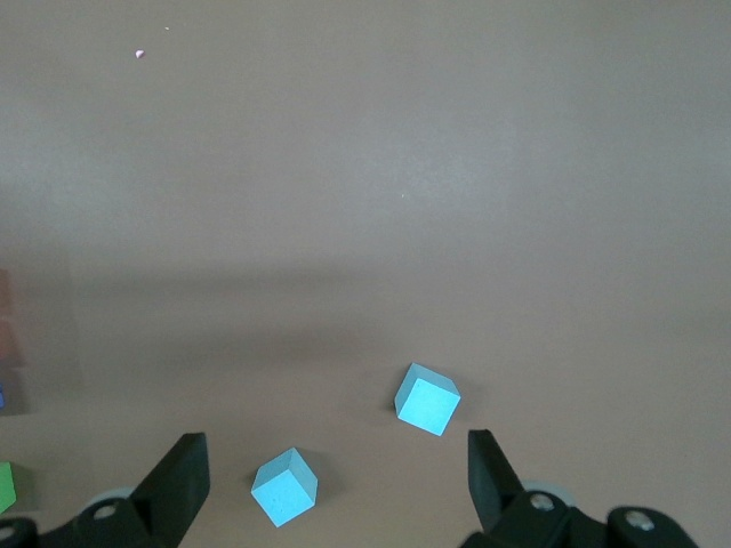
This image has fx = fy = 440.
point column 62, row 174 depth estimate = 55.7 cm.
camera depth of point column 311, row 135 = 55.7 cm.
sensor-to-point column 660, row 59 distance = 55.2 cm.
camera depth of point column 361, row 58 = 54.5 cm.
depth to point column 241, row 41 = 54.0 cm.
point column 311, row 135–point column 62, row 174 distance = 32.1 cm.
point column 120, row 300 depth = 58.0 cm.
